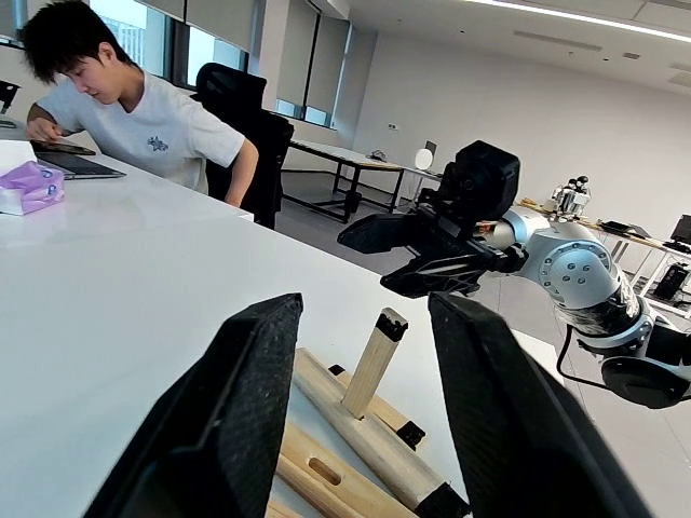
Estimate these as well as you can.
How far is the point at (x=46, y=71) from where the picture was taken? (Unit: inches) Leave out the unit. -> 31.1
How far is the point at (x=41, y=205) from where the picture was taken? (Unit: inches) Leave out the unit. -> 22.2
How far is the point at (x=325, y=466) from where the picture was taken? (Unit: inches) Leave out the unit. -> 10.5
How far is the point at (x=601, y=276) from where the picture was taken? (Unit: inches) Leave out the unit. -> 11.1
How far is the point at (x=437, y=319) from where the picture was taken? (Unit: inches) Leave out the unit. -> 3.6
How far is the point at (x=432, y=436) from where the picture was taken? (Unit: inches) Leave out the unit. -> 13.5
